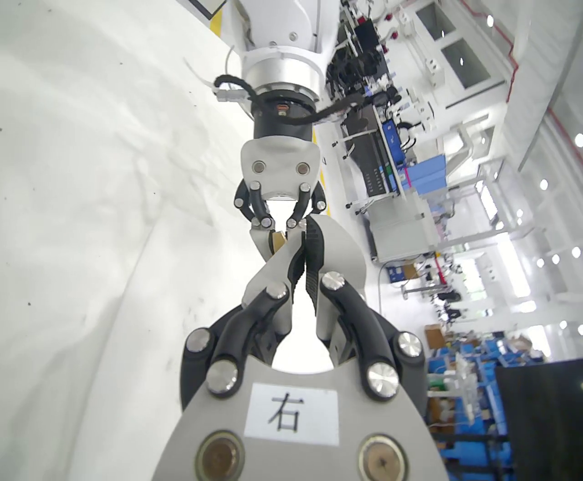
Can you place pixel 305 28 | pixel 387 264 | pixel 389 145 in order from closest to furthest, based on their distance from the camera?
pixel 305 28, pixel 389 145, pixel 387 264

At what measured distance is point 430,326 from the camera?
4.787 m

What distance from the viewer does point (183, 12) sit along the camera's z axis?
1.202 ft

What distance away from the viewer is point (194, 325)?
0.232 metres

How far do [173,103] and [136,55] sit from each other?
0.250 feet

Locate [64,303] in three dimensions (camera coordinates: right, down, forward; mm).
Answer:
(-183, 57, 159)

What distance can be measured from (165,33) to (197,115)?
151 millimetres

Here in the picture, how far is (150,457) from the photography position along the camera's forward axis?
165 millimetres

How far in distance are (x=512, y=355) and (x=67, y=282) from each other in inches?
226.18

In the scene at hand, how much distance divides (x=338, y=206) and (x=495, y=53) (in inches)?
206.12

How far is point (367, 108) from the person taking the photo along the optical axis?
3532 millimetres

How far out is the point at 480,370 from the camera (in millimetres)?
3254

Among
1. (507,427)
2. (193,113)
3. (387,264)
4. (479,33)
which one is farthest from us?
(479,33)

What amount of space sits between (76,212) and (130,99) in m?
0.159

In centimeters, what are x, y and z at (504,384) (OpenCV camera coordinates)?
(149.9, 106.9, 136.7)

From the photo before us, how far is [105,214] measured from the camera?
19.9 cm

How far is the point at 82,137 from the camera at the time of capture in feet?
0.655

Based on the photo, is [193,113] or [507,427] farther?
[507,427]

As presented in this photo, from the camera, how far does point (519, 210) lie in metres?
2.342

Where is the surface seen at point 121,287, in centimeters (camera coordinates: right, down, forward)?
(-15.8, 5.1, 19.3)

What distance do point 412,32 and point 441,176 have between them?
370.0cm

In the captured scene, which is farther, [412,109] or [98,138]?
[412,109]

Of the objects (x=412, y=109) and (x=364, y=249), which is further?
(x=412, y=109)
